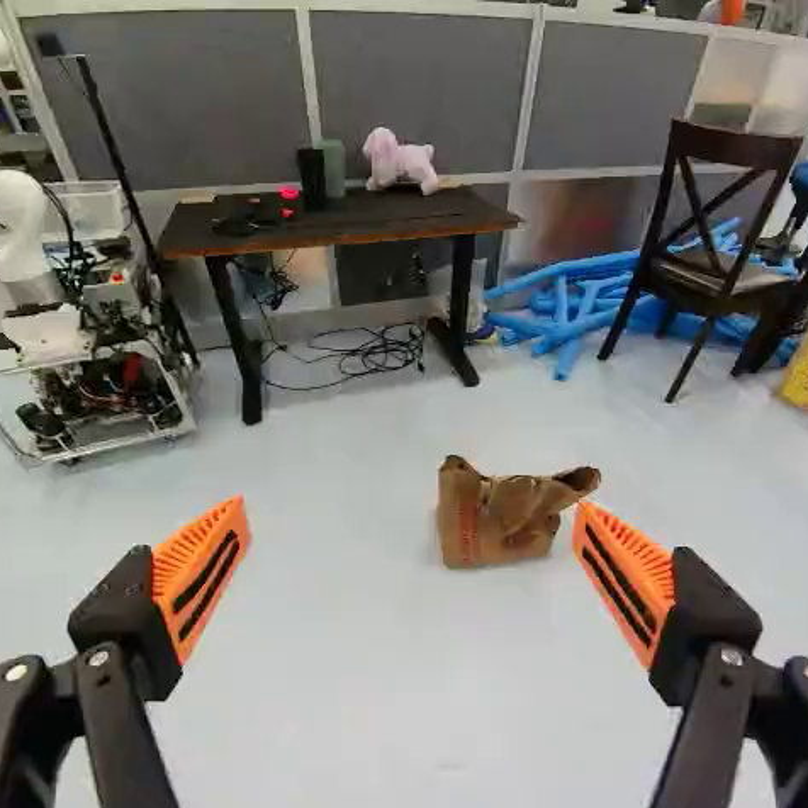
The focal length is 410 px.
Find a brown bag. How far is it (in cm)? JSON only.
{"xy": [491, 518], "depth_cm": 99.2}
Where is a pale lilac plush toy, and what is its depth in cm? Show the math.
Position in the image: (392, 160)
Edges: (366, 157), (430, 163)
Size in the image = sqrt((430 - 366)^2 + (163 - 157)^2) = 64 px
Actual size ≈ 23.8 cm
Distance from the camera = focal length * actual size / size in the image = 410 * 23.8 / 64 = 152.5 cm
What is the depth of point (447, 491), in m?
0.933
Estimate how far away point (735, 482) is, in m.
1.298
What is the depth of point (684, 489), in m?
1.277
